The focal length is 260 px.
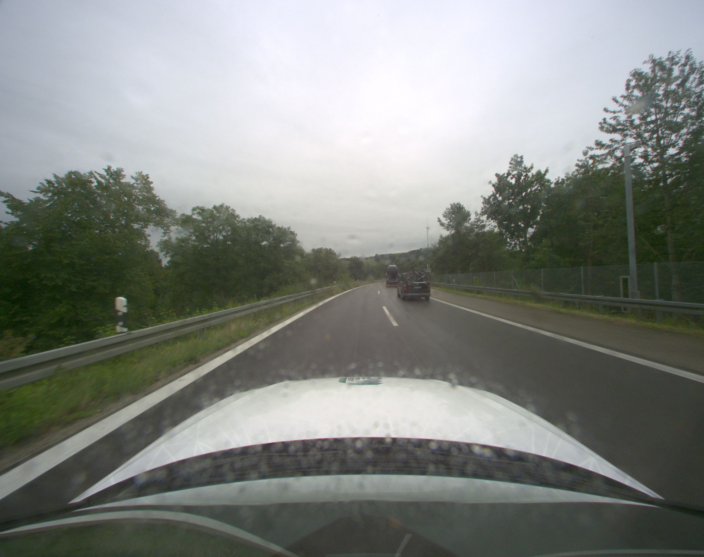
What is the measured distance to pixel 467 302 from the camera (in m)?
15.4

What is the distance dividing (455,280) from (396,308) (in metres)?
17.0

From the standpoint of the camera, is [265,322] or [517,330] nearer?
[517,330]

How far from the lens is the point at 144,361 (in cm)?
397

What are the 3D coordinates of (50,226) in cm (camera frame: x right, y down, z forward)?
(-1552, -253, 1336)

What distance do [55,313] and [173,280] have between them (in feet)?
68.2

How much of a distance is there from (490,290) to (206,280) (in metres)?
32.2

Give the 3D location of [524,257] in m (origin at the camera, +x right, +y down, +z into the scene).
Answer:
(14.38, -1.60, 22.62)

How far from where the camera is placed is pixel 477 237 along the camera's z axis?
120ft

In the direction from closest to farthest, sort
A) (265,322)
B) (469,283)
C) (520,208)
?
(265,322)
(520,208)
(469,283)

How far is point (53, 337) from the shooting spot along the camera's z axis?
43.2 feet

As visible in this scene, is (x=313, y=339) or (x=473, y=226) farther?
(x=473, y=226)

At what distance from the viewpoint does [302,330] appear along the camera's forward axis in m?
7.59

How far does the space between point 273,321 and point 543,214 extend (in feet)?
73.0

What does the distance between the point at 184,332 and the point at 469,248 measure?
119 feet

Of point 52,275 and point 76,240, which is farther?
point 76,240

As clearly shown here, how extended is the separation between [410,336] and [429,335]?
0.49 metres

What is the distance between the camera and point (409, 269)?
1655cm

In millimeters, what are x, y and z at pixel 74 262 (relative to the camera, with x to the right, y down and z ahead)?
(-14773, -731, 13777)

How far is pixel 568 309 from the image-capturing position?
37.5ft

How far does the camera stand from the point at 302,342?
6.20m

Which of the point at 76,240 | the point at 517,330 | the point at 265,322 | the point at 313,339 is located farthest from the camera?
the point at 76,240

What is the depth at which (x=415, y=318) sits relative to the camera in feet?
31.2
